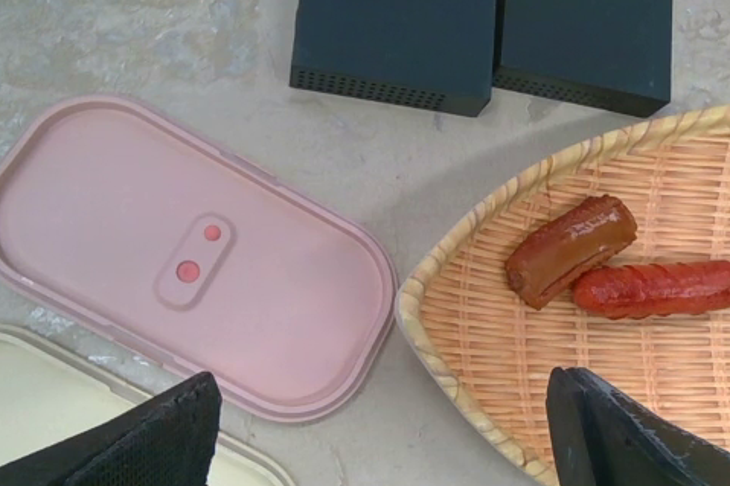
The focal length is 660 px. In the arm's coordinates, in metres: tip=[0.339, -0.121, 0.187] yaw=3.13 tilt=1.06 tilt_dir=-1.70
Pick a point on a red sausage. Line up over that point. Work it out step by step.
Red sausage: at (636, 291)
Where the gripper would land: (331, 393)
Gap right in the picture ≈ 0.144 m
Gap up in the picture ≈ 0.051 m
Picture right, in the arm's axes = (cos(yaw), sin(yaw)) = (cos(3.13), sin(3.13)) = (-1.000, 0.012)
Picture up, in the arm's axes = (-sin(yaw), cos(yaw)) = (-0.012, -1.000)
Move = gap right · picture right + gap up · picture up = 0.144 · (-1.000, 0.012) + 0.051 · (-0.012, -1.000) = (-0.145, -0.049) m
New position = tip + move = (0.339, -0.121) + (-0.145, -0.049) = (0.194, -0.170) m
Length of the move = √((-0.145)² + (-0.049)²) = 0.153 m
Lined up to begin with (within 0.02 m)? 0.153 ≥ 0.02, so no
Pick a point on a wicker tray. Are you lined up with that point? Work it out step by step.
Wicker tray: at (700, 364)
Where the gripper would land: (331, 393)
Gap right in the picture ≈ 0.197 m
Gap up in the picture ≈ 0.017 m
Picture right, in the arm's axes = (cos(yaw), sin(yaw)) = (cos(3.13), sin(3.13)) = (-1.000, 0.012)
Picture up, in the arm's axes = (-sin(yaw), cos(yaw)) = (-0.012, -1.000)
Move = gap right · picture right + gap up · picture up = 0.197 · (-1.000, 0.012) + 0.017 · (-0.012, -1.000) = (-0.197, -0.015) m
New position = tip + move = (0.339, -0.121) + (-0.197, -0.015) = (0.142, -0.136) m
Length of the move = √((-0.197)² + (-0.015)²) = 0.198 m
Lined up (within 0.02 m)? 0.198 ≥ 0.02, so no
